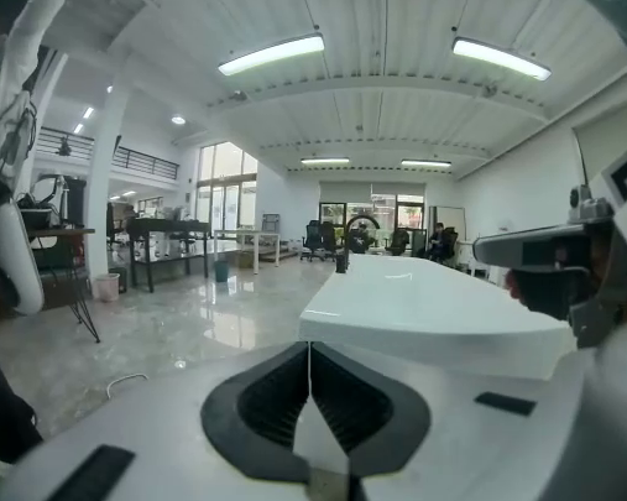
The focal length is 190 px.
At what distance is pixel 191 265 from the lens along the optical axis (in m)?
2.898

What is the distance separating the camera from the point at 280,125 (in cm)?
334.4

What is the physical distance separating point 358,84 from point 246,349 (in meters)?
3.169

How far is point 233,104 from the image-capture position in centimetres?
244.4

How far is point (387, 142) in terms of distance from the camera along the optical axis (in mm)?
3754

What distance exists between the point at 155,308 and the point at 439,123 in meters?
5.036

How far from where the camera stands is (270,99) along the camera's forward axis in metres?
2.301

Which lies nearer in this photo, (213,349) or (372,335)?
(372,335)

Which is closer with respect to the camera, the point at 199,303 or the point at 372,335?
the point at 372,335

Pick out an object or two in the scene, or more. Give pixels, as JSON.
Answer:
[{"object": "tub", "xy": [429, 314]}]

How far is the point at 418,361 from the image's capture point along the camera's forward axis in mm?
320

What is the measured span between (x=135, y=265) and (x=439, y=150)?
5.989 metres

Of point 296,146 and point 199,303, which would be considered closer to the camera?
point 199,303

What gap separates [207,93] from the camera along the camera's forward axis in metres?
2.191

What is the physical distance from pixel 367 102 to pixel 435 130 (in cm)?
163.7

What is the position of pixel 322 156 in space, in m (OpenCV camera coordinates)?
(0.235, -2.447, 4.550)

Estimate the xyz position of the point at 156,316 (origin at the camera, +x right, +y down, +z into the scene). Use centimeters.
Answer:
(-137.6, 58.3, 129.8)

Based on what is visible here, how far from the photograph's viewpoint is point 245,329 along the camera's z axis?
1342 mm
